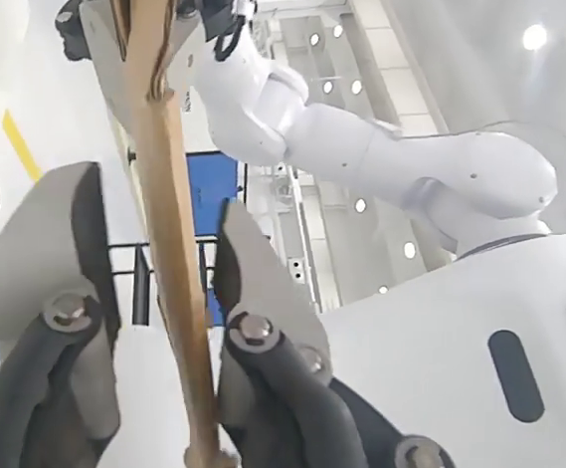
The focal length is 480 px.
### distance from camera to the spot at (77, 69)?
2.720 metres

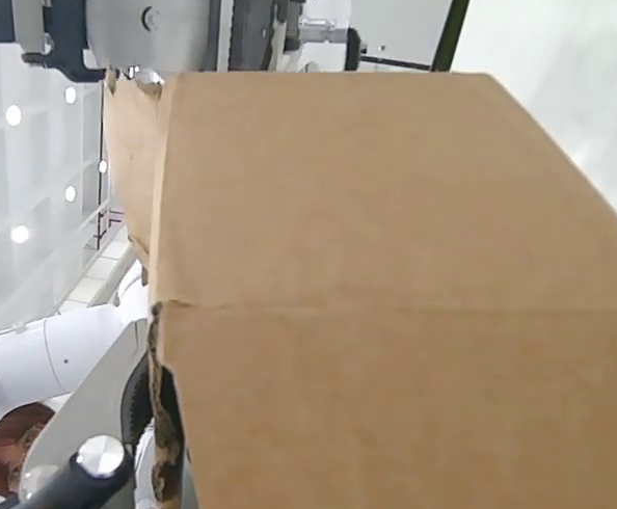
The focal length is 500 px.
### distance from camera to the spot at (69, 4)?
0.191 metres

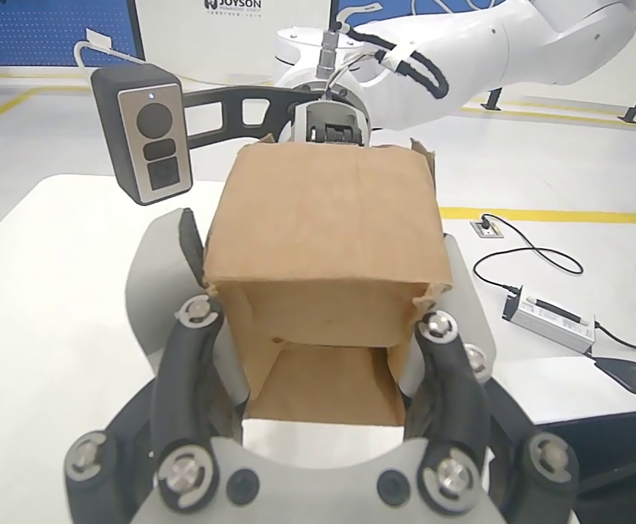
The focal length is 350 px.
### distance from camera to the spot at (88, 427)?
0.284 metres

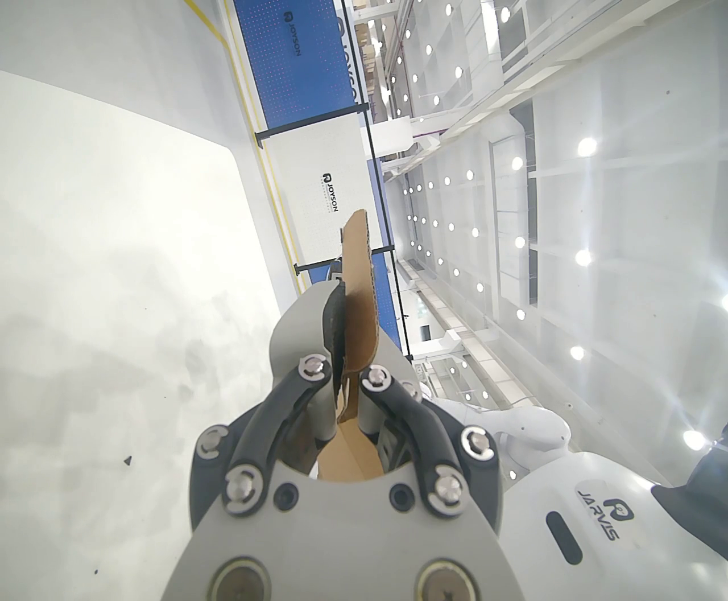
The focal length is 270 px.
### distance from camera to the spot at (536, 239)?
4.799 metres

